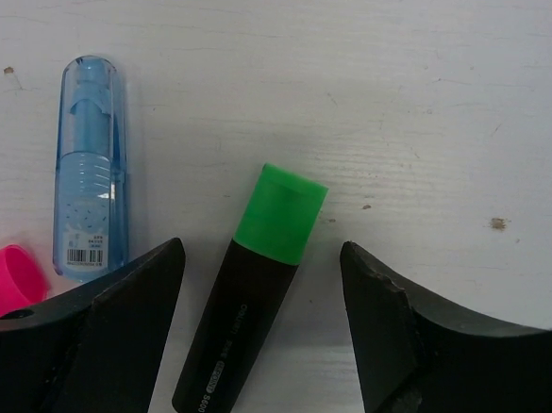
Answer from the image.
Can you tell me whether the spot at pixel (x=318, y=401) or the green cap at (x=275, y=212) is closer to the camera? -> the green cap at (x=275, y=212)
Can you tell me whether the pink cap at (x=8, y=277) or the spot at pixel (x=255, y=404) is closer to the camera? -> the pink cap at (x=8, y=277)
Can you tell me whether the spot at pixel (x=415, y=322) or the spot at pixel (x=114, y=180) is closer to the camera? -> the spot at pixel (x=415, y=322)
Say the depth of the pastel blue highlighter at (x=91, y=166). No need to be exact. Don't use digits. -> fourteen centimetres
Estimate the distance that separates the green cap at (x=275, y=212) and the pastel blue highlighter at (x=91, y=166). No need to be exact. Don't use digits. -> seven centimetres
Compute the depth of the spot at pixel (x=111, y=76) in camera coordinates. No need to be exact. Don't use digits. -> fourteen centimetres
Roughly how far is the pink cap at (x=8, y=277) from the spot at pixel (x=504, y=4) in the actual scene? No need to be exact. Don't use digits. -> twenty-two centimetres
